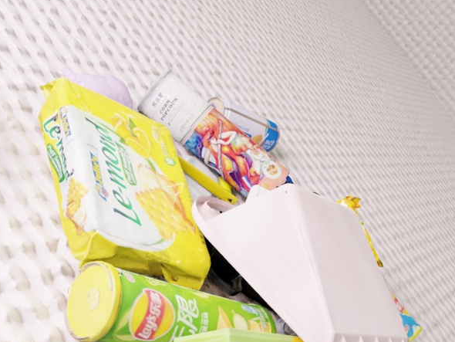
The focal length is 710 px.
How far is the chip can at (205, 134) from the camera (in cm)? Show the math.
Edges: (150, 88), (274, 188)
Physical span across the line of sight: about 21.7 cm
Span in the image = sqrt((274 - 150)^2 + (188 - 88)^2) = 159 px
Distance = focal length * physical span / span in the image = 710 * 21.7 / 159 = 96.9 cm
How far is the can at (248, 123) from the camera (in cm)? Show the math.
Edges: (212, 97), (275, 146)
Physical span across the line of sight: about 12.6 cm
Span in the image = sqrt((275 - 212)^2 + (146 - 97)^2) = 80 px
Distance = focal length * physical span / span in the image = 710 * 12.6 / 80 = 111.8 cm
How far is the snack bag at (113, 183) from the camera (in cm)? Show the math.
Edges: (44, 86), (200, 288)
Physical span across the line of sight: about 27.1 cm
Span in the image = sqrt((200 - 44)^2 + (288 - 86)^2) = 255 px
Distance = focal length * physical span / span in the image = 710 * 27.1 / 255 = 75.5 cm
